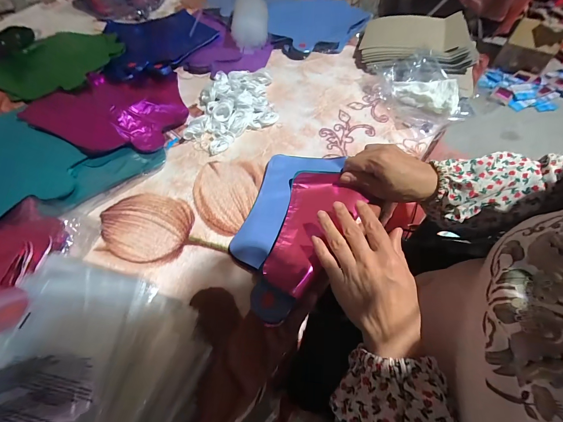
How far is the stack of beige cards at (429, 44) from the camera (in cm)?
53.2
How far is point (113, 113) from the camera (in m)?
0.43
